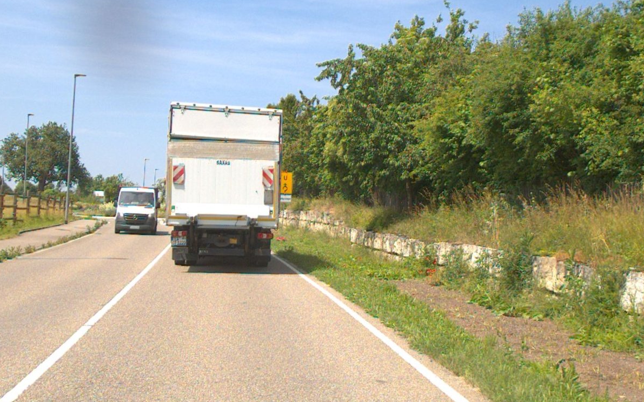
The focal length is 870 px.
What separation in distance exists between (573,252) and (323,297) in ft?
13.8

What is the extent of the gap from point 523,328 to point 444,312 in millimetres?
1300

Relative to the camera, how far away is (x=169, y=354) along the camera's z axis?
887cm

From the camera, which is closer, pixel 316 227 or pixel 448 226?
pixel 448 226

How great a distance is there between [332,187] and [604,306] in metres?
36.5

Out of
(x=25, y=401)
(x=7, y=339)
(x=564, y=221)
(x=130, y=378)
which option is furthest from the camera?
(x=564, y=221)

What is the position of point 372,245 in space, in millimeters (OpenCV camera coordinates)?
(1671, 1398, 29323)

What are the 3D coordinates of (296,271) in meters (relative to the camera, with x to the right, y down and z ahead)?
(-0.62, 1.63, 21.10)

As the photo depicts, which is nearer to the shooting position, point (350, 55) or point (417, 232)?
point (417, 232)

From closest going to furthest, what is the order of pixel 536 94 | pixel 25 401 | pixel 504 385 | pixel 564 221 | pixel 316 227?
pixel 25 401
pixel 504 385
pixel 564 221
pixel 536 94
pixel 316 227

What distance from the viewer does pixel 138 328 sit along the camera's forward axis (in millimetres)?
10627

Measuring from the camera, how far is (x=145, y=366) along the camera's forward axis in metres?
8.24

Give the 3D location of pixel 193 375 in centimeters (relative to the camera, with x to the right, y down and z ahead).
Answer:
(-116, 150, 786)

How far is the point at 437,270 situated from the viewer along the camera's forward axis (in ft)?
64.0

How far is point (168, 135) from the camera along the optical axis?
18958mm

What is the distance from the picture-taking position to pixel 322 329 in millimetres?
11121

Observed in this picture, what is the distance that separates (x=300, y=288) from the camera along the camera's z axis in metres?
16.6

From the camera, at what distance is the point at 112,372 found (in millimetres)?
7872

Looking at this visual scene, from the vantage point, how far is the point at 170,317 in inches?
466

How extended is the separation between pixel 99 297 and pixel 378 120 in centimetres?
1701

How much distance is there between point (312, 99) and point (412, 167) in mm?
24523

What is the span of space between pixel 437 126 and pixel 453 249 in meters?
5.06

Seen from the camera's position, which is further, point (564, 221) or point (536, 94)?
point (536, 94)
